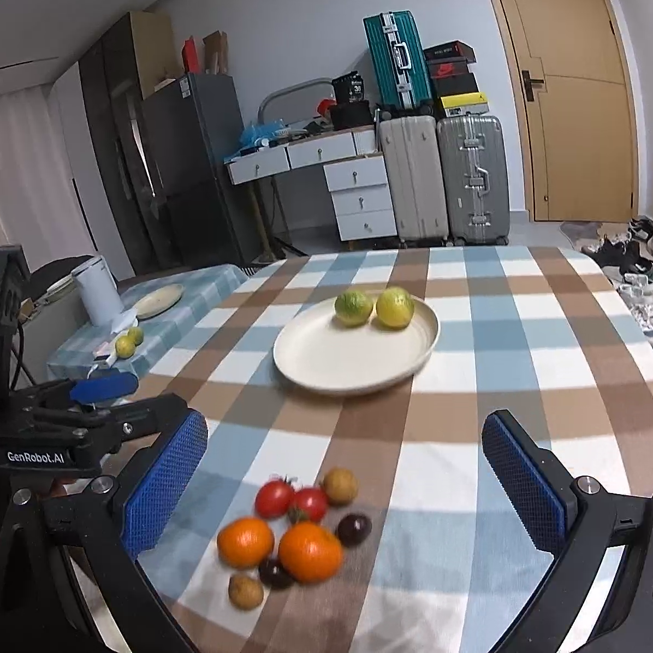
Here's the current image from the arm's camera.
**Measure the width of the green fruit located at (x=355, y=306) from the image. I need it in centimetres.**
4.8 centimetres

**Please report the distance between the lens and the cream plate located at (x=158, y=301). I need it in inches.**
36.7 inches

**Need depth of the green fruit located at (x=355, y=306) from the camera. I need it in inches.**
16.1 inches

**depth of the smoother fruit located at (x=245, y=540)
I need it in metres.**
0.181 metres

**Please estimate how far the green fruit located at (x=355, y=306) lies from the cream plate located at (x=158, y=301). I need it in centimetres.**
79.5 centimetres

